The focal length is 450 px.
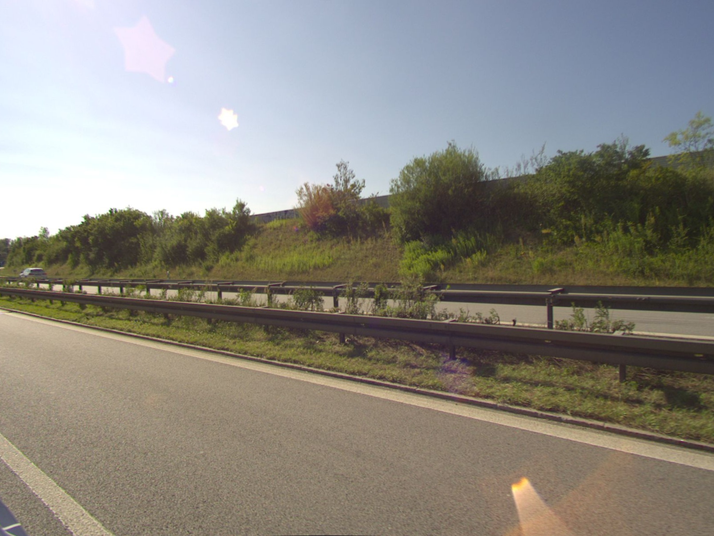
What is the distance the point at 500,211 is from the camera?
26.9 meters

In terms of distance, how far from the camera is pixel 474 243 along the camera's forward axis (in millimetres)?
25408

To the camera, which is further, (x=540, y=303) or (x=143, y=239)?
(x=143, y=239)

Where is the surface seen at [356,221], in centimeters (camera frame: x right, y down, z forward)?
(-10, -357, 3499)

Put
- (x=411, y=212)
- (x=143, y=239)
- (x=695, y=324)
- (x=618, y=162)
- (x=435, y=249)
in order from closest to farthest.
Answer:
(x=695, y=324), (x=618, y=162), (x=435, y=249), (x=411, y=212), (x=143, y=239)

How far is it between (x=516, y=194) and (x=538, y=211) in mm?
2833

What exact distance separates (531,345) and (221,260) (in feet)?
124

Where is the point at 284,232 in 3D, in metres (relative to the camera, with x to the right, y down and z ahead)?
(-6.76, -3.18, 40.78)

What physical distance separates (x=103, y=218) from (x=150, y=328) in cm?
6093

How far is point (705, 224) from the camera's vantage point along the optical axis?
1994cm

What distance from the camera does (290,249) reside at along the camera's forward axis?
1435 inches

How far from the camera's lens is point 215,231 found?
147 feet

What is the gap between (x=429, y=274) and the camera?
82.8 ft

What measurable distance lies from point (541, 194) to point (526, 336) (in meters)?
22.5

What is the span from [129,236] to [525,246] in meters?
50.3

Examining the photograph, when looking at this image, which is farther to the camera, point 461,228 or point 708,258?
point 461,228

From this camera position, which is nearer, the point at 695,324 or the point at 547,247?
the point at 695,324

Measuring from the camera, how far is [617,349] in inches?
187

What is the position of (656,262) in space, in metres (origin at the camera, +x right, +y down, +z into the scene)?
(12.52, -0.22, 19.55)

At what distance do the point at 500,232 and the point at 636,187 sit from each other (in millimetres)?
6585

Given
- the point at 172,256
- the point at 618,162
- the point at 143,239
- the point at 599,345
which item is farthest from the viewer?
the point at 143,239

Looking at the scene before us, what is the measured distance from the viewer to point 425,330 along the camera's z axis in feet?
20.1

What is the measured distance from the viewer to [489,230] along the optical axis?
26.6m
